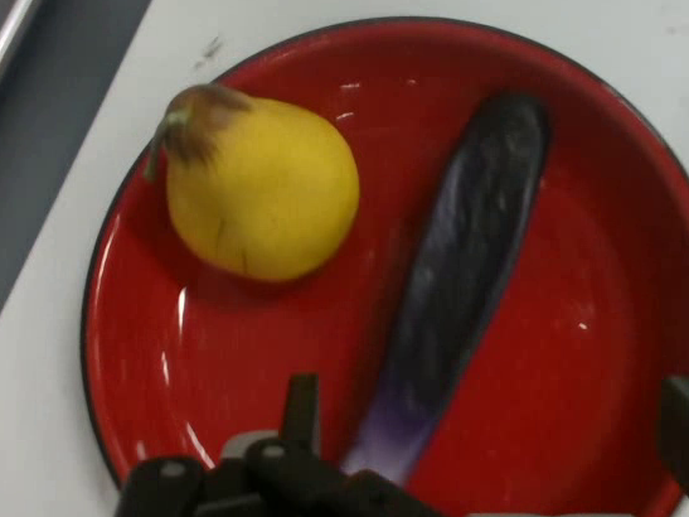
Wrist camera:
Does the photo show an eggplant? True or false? true
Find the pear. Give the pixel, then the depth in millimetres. <258, 189>, 283 mm
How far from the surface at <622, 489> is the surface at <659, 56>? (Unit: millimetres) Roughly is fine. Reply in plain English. 195 mm
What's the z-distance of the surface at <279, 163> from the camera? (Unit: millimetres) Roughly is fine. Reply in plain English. Roughly 283 mm.
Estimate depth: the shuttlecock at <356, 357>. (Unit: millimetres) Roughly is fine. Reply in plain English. This photo doesn't show any shuttlecock.
